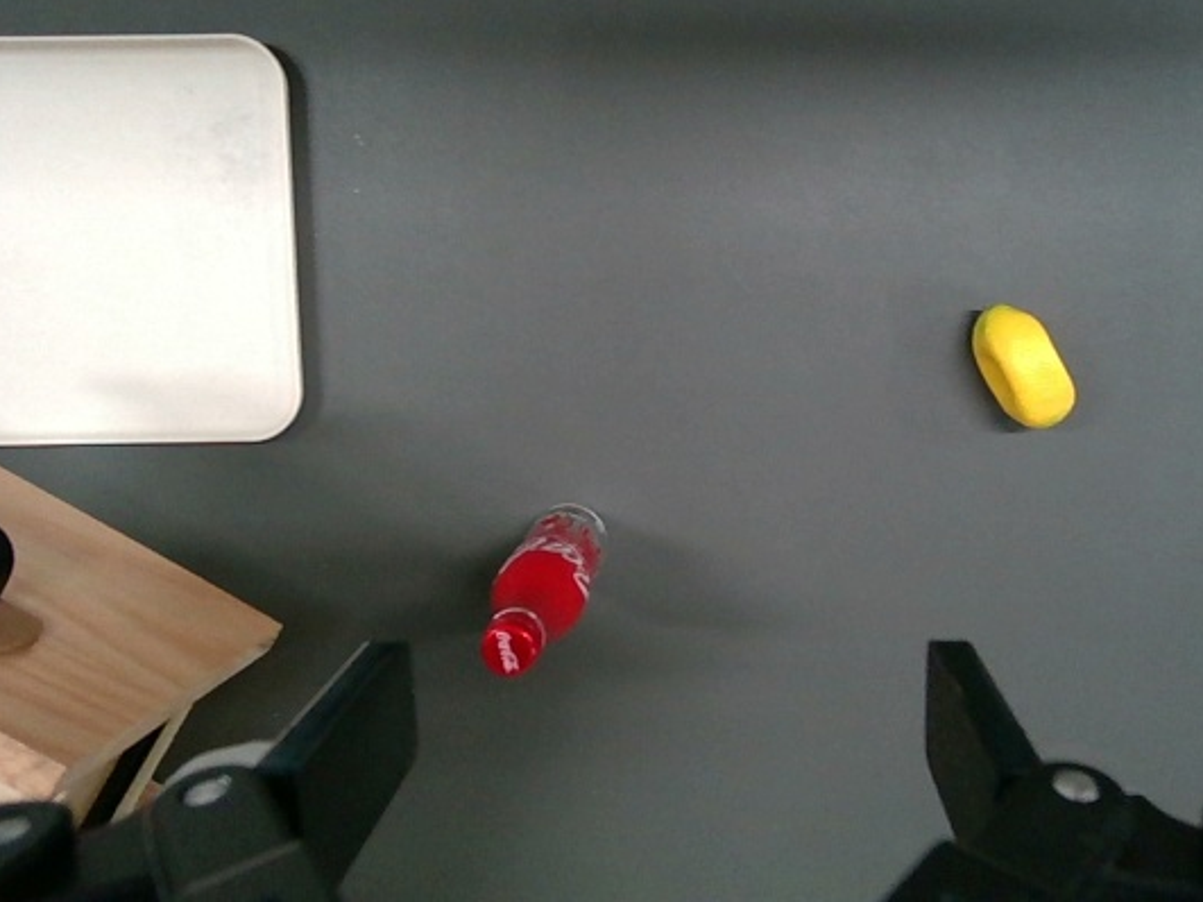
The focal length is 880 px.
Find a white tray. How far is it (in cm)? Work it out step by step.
Pixel: (116, 232)
Endpoints: (137, 38), (141, 443)
Apparent size = √((141 - 137)² + (443 - 38)²) = 405 px
Physical size ≈ 27.2 cm
Depth = focal length × physical size / apparent size = 880 × 27.2 / 405 = 59.1 cm
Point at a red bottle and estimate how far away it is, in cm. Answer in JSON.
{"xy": [542, 592], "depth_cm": 46.5}
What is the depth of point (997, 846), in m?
0.087
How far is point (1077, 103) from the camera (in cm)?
59.1
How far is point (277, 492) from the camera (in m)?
0.600
